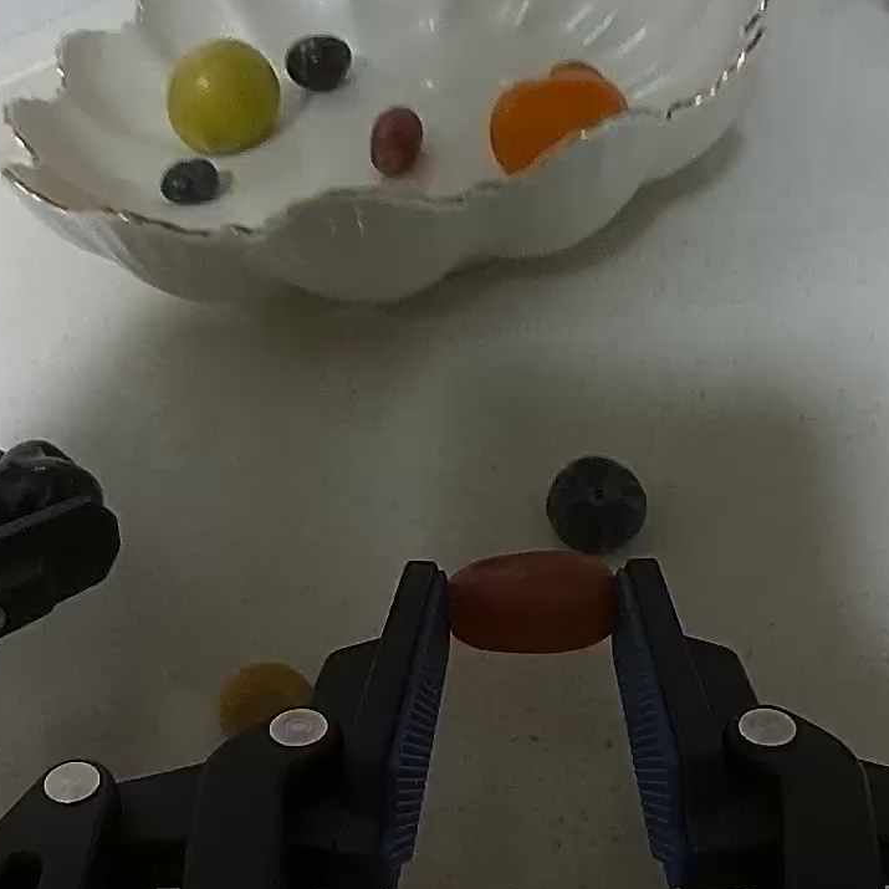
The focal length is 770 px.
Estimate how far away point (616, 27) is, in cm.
29.9
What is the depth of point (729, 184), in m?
0.262
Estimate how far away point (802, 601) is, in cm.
16.0
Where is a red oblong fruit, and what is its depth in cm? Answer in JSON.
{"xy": [550, 601], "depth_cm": 11.8}
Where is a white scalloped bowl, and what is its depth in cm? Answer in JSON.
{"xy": [445, 6], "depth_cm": 34.5}
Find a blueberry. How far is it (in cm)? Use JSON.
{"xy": [597, 506], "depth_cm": 16.8}
